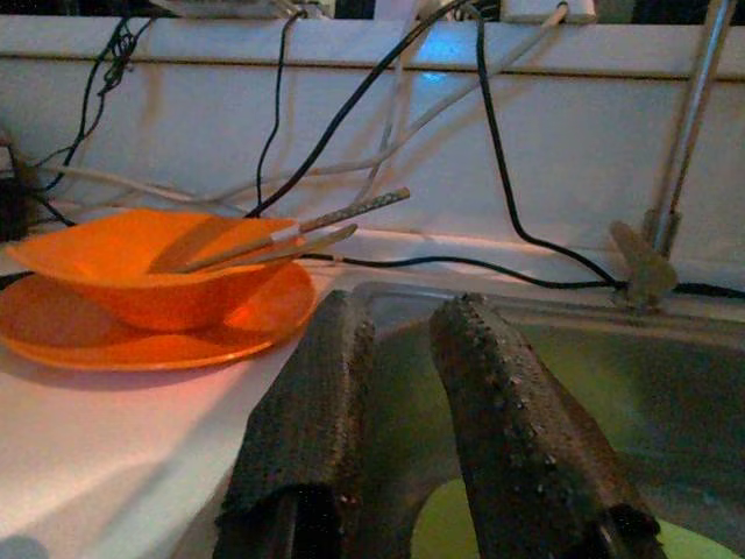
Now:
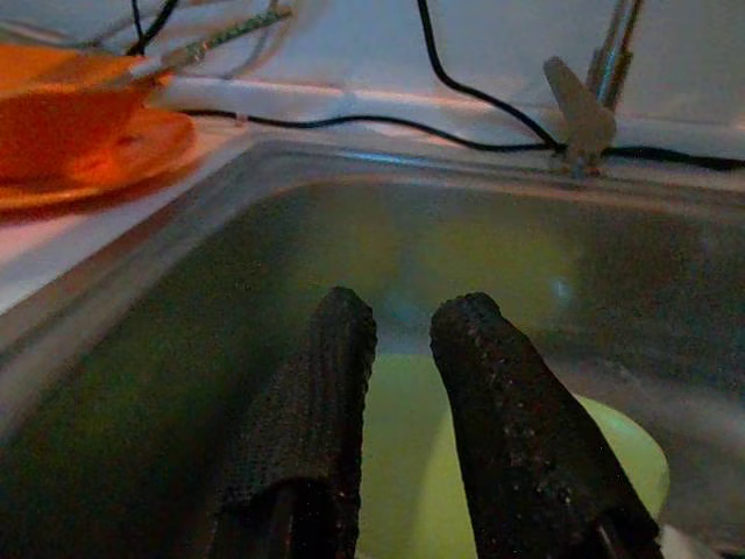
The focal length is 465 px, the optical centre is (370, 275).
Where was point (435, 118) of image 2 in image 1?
[506, 259]
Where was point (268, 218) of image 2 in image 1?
[379, 355]
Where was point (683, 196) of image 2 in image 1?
[742, 332]
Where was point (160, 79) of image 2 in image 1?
[295, 244]
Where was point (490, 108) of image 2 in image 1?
[554, 253]
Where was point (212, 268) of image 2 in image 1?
hidden
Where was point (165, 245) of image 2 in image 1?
hidden
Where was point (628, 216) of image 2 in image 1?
[693, 350]
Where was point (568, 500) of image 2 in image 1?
on the gripper
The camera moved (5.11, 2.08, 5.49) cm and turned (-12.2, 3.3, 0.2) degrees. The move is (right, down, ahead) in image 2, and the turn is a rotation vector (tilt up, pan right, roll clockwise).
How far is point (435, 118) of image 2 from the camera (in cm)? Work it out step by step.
In image 1: (506, 259)
Lens distortion: small
Corrected for the turn = (506, 259) rotated by (12.2, -3.3, -0.2) degrees = (481, 158)
Shift in x = 481 − 435 = 46 px
Pixels from centre = 481 − 370 = 111 px
Depth = (focal length × move right − pixels from centre × move ahead) ÷ shift = (465 × 5.11 − 111 × 5.49) ÷ 46 = (2376.15 − 609.39) ÷ 46 = 1766.76 ÷ 46 = 38.4 cm
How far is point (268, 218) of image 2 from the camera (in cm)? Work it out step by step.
In image 1: (379, 355)
Lens distortion: small
Corrected for the turn = (379, 355) rotated by (12.2, -3.3, -0.2) degrees = (352, 255)
Shift in x = 352 − 268 = 84 px
Pixels from centre = 352 − 370 = -18 px
Depth = (focal length × move right − pixels from centre × move ahead) ÷ shift = (465 × 5.11 − (-18) × 5.49) ÷ 84 = (2376.15 − (-98.82)) ÷ 84 = 2474.97 ÷ 84 = 29.5 cm
